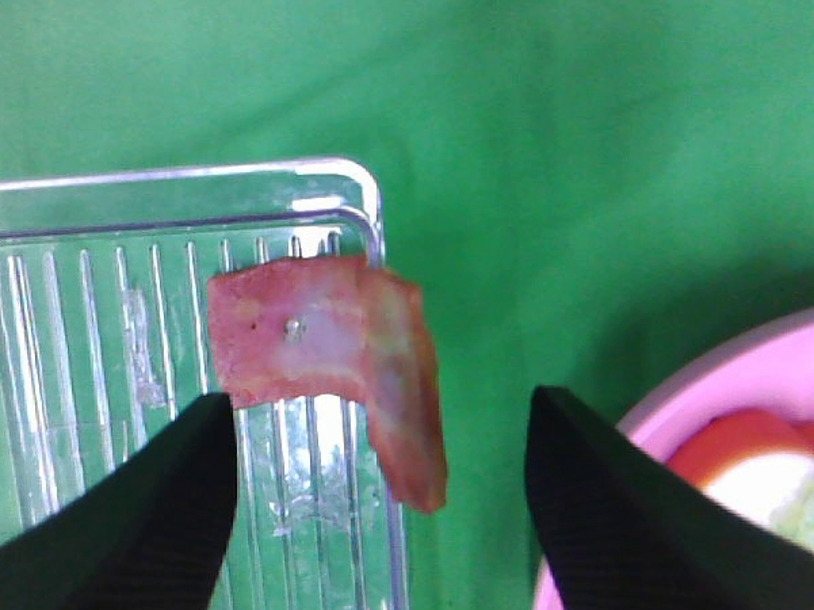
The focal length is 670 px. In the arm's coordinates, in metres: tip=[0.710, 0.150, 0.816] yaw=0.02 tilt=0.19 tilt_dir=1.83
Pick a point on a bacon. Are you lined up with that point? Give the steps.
Bacon: at (327, 353)
Spot straight below the gripper: (378, 423)
Offset right in the picture ≈ -0.017 m
Offset up in the picture ≈ -0.012 m, after correcting for the viewing angle (in raw pixels, the point is above the landing spot)
Picture right, in the arm's axes = (cos(yaw), sin(yaw)) = (cos(0.02), sin(0.02)) = (1.000, 0.020)
Picture up, in the arm's axes = (-sin(yaw), cos(yaw)) = (-0.020, 1.000)
Move = offset right · picture right + offset up · picture up = -0.017 · (1.000, 0.020) + (-0.012) · (-0.020, 1.000) = (-0.017, -0.012) m
Target = tip + move = (0.710, 0.150) + (-0.017, -0.012) = (0.693, 0.138) m
Length of the move = √((-0.017)² + (-0.012)²) = 0.021 m
Lined up (within 0.02 m)? 0.021 ≥ 0.02, so no
